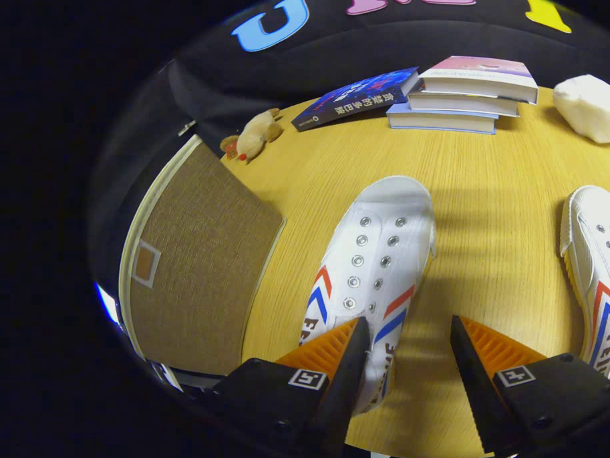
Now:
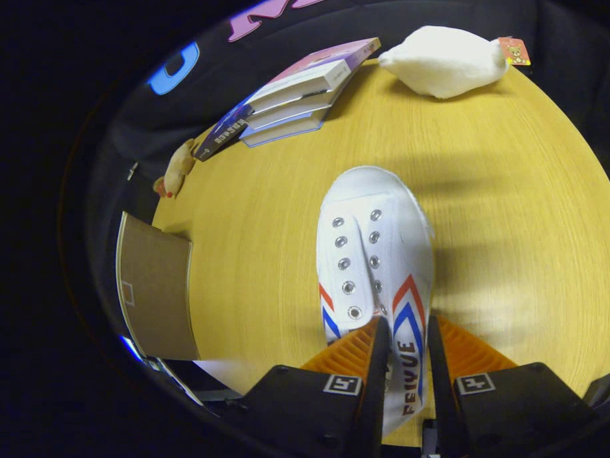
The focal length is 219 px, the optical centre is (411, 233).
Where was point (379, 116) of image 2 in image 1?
[554, 142]
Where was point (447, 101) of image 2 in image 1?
[599, 146]
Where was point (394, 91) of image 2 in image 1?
[551, 121]
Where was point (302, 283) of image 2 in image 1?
[525, 295]
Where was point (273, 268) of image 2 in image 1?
[477, 275]
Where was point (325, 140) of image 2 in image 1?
[510, 148]
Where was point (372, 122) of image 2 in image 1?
[551, 146]
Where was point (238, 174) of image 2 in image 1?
[379, 153]
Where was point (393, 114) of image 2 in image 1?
[565, 144]
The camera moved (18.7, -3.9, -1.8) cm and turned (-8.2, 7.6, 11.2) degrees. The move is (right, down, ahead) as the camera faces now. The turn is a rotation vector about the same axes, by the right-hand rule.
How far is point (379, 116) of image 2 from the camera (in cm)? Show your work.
Same point in image 1: (554, 142)
Lens distortion: too large to triangulate
Depth by eye ≈ 26.3 cm
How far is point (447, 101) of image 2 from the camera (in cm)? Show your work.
Same point in image 1: (599, 146)
Lens distortion: too large to triangulate
Depth by eye ≈ 25.7 cm
